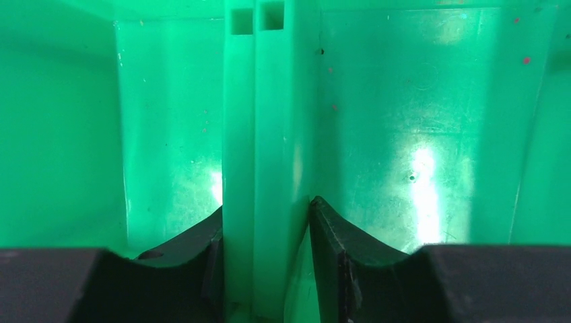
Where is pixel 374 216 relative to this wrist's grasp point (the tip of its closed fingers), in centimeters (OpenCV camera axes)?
(5.4, 1.0, 1.1)

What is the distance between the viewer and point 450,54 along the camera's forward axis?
5.56 inches

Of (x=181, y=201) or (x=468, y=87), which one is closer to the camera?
(x=468, y=87)

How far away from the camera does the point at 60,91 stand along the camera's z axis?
158 millimetres

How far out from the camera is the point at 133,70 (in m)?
0.182

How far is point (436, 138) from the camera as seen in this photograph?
150 mm

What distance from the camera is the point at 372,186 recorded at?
159 millimetres

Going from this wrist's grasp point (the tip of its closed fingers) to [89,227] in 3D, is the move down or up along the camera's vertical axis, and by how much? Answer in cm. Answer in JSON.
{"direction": "down", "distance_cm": 2.1}

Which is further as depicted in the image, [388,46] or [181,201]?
[181,201]

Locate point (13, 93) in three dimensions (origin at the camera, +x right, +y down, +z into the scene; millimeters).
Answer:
(-129, -35, 139)

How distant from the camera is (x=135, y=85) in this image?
0.184 meters

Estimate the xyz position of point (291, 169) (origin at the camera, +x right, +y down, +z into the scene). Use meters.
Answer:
(0.003, 0.001, 0.094)

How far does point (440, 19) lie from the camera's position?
0.459 feet

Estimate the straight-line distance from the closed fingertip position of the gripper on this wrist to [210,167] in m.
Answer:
0.052

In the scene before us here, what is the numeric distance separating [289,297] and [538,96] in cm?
14.5

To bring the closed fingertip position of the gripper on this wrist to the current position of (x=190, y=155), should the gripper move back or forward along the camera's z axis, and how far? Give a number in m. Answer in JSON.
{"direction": "forward", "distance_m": 0.032}

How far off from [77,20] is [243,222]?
0.157 m

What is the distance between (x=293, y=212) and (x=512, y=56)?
0.419 ft

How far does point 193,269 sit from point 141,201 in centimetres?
15.3

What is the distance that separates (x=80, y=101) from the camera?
168 mm

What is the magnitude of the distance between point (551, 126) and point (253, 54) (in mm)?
142

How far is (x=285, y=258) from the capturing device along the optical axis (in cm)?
9.4

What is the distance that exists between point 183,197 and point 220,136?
0.159 feet

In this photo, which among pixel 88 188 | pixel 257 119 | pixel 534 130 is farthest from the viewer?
pixel 88 188

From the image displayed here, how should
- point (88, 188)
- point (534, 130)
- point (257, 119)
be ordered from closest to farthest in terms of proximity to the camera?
point (257, 119), point (534, 130), point (88, 188)

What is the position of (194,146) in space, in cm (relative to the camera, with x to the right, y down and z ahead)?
(-5.4, -1.2, 18.0)

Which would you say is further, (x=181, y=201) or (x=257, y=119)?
(x=181, y=201)
